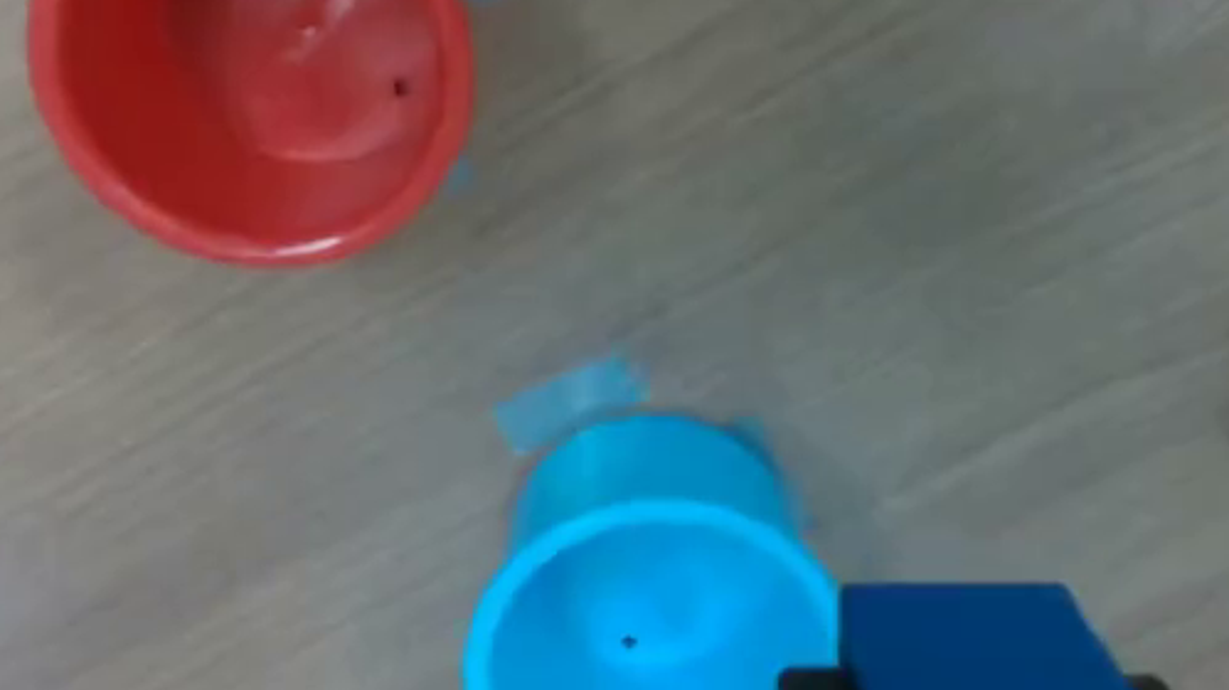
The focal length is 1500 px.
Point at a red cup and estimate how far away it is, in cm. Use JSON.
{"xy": [252, 45], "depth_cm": 39.7}
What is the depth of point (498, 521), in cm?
45.1
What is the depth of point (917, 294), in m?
0.43
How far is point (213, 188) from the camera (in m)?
0.36
